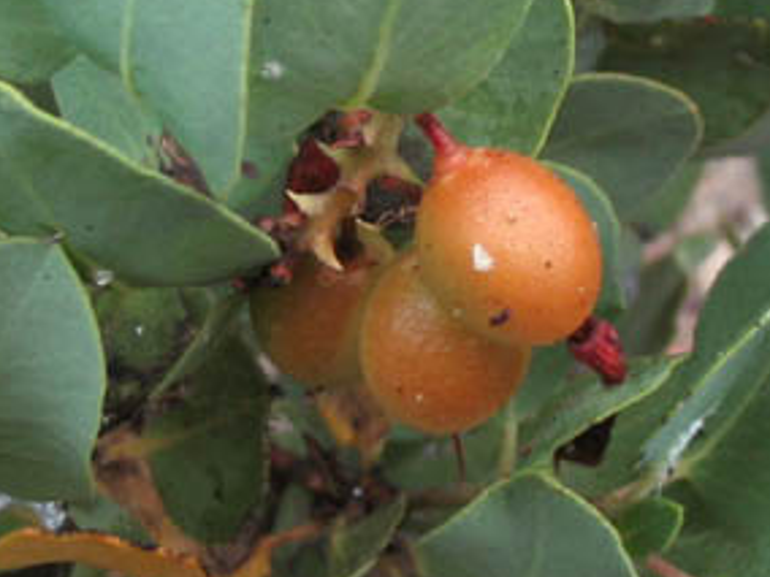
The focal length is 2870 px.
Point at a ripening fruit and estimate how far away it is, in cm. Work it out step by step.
Pixel: (508, 245)
Edge pixels: (435, 147), (570, 334)
Apparent span = sqrt((570 - 435)^2 + (334 - 147)^2) = 231 px
True span ≈ 1.5 cm
Depth = focal length * true span / apparent span = 2870 * 1.5 / 231 = 18.6 cm
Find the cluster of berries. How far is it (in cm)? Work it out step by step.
Pixel: (443, 293)
Edge pixels: (291, 377), (584, 212)
Apparent span = sqrt((584 - 291)^2 + (377 - 212)^2) = 336 px
True span ≈ 2.2 cm
Depth = focal length * true span / apparent span = 2870 * 2.2 / 336 = 18.8 cm
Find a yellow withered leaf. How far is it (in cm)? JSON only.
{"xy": [115, 562], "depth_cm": 20.7}
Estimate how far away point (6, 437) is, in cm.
19.2
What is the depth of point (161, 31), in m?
0.172
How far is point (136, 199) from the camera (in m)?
0.176
